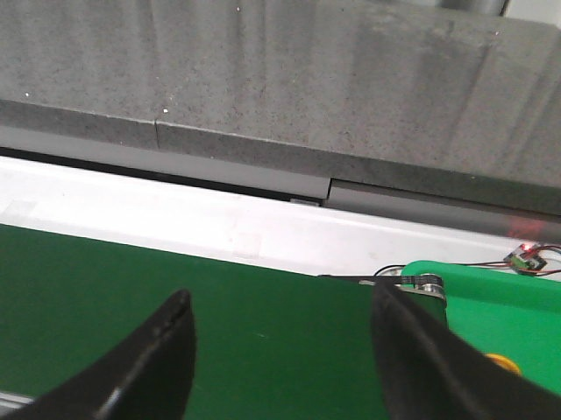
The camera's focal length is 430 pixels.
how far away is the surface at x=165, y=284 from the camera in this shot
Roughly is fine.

0.38m or so.

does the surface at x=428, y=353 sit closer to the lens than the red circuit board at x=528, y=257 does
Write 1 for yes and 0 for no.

1

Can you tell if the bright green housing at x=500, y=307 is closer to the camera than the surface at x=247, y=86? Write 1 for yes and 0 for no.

1

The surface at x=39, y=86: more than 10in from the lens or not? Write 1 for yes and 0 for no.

1

